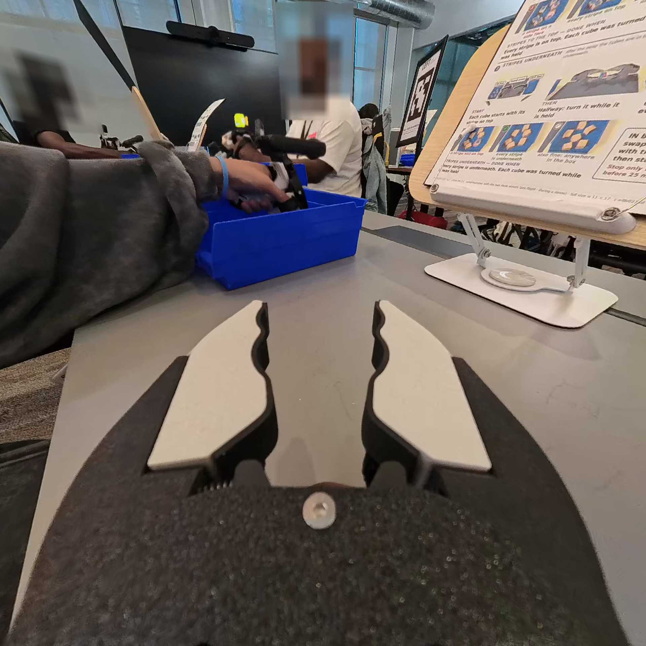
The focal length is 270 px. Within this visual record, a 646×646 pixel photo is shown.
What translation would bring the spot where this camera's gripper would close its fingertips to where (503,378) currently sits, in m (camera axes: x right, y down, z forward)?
(0.171, 0.062, 0.112)

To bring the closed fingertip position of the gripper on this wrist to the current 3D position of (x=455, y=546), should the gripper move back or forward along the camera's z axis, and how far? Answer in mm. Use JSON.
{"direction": "back", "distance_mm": 99}

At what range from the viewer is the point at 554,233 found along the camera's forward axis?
1913 mm

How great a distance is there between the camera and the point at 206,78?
308.9cm

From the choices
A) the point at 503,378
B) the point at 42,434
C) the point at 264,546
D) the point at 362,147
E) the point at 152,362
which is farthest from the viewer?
the point at 362,147

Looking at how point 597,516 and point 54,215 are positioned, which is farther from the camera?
point 54,215

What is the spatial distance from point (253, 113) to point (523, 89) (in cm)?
412.3

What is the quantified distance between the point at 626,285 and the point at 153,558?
630 millimetres

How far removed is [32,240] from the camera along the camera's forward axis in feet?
0.898

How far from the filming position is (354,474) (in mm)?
181

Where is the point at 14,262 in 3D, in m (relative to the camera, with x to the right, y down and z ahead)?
(-0.303, -0.060, 0.267)

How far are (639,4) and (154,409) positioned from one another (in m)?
0.519

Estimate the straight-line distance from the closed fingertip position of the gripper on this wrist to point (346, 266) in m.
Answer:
0.362

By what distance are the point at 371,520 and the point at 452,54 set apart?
7406 millimetres

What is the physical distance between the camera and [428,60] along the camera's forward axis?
41.17 inches

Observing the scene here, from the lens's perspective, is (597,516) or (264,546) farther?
(597,516)

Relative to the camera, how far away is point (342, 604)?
39mm

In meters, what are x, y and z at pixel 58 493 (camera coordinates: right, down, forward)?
(-0.168, 0.108, 0.172)

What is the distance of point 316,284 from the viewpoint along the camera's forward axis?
0.431 m

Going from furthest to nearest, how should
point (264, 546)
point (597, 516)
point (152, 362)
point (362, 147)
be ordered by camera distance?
point (362, 147) > point (152, 362) > point (597, 516) > point (264, 546)

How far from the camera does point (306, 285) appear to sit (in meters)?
0.427

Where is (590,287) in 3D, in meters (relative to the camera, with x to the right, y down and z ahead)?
(0.400, -0.052, 0.404)

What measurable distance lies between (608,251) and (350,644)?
1.999 m

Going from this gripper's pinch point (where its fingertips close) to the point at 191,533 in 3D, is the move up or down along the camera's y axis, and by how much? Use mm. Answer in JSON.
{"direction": "down", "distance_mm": 45}

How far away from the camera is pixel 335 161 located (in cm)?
120.0

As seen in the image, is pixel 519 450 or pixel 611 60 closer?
pixel 519 450

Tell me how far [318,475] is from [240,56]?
4481 millimetres
